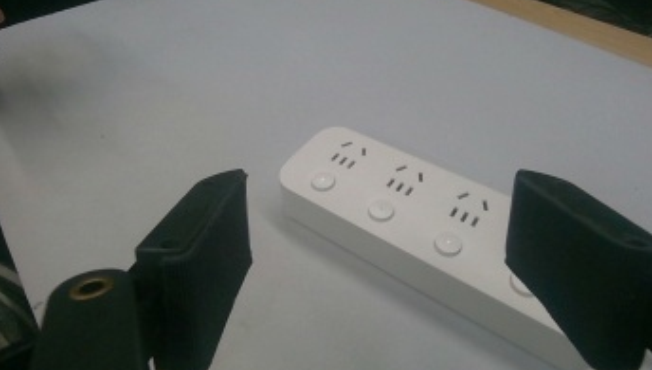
**Question:** Guess how far the spot at (239, 202) is from the lens.
**Answer:** approximately 4 inches

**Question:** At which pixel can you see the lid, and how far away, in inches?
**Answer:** This photo doesn't show any lid.

**Question:** If I'm looking through this camera, how far away is the power strip located at (406, 215)?
**Answer:** approximately 9 inches

